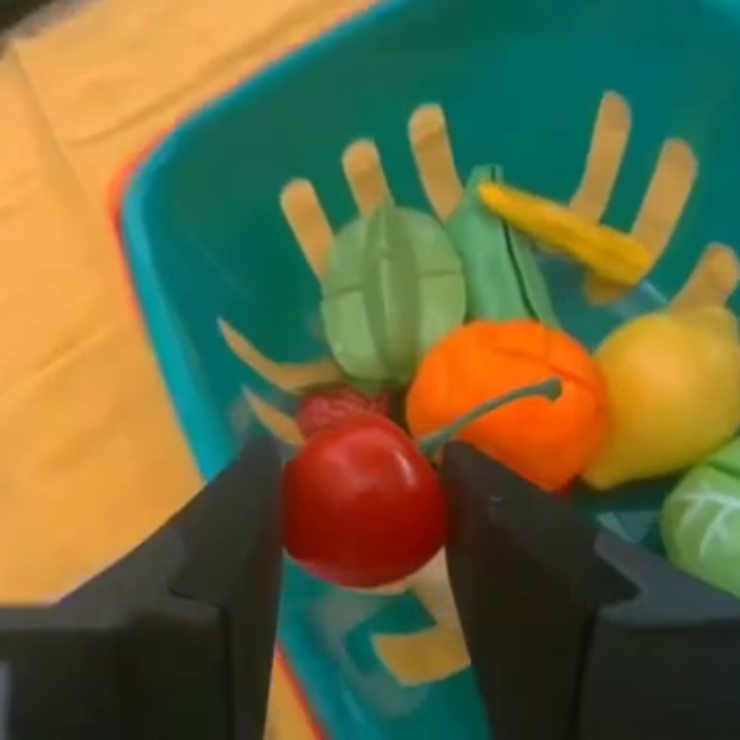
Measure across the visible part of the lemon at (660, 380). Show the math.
Actual size ≈ 4.5 cm
Endpoints: (652, 313), (671, 472)
Size in pixels = sqrt((671 - 652)^2 + (472 - 313)^2) = 160 px
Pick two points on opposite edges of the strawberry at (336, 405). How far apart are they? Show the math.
Actual size ≈ 3.1 cm
Endpoints: (297, 417), (385, 391)
Size in pixels = sqrt((385 - 297)^2 + (417 - 391)^2) = 92 px
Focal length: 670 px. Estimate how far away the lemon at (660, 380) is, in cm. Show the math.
Distance from the camera = focal length * actual size / size in pixels = 670 * 4.5 / 160 = 18.8 cm
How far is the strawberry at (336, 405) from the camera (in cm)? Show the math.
Distance from the camera = focal length * actual size / size in pixels = 670 * 3.1 / 92 = 22.6 cm
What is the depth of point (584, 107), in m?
0.217
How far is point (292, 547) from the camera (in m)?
0.102
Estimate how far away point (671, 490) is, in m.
0.196
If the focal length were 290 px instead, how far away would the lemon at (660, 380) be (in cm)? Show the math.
Distance from the camera = focal length * actual size / size in pixels = 290 * 4.5 / 160 = 8.2 cm
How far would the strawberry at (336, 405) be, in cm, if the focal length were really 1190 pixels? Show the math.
Distance from the camera = focal length * actual size / size in pixels = 1190 * 3.1 / 92 = 40.1 cm
